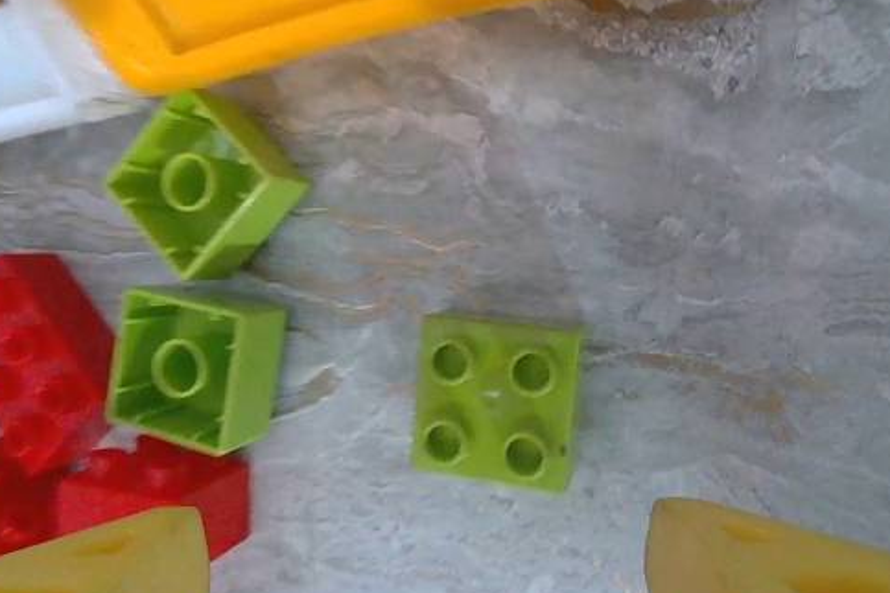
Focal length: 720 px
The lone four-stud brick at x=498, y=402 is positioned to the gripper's right.
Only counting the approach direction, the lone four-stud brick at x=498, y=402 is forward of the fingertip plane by 1.8 inches.
